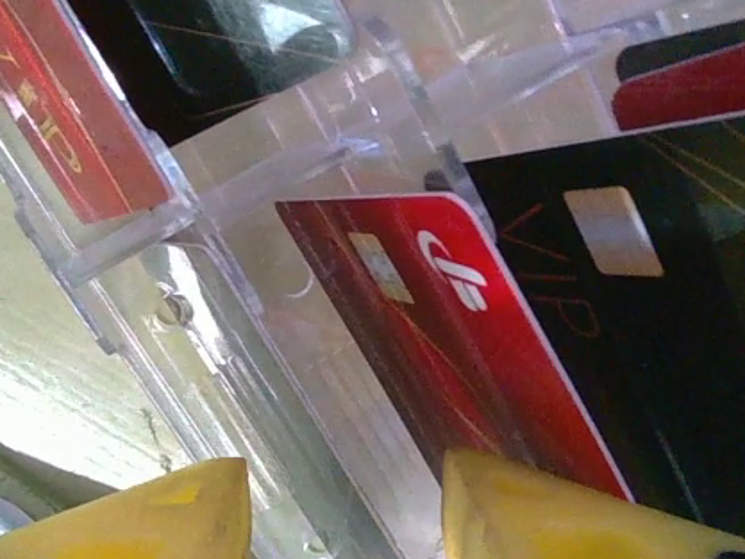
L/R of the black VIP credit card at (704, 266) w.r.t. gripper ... Right.
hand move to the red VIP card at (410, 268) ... 0.7 cm right, then 3.1 cm up, then 0.5 cm forward.
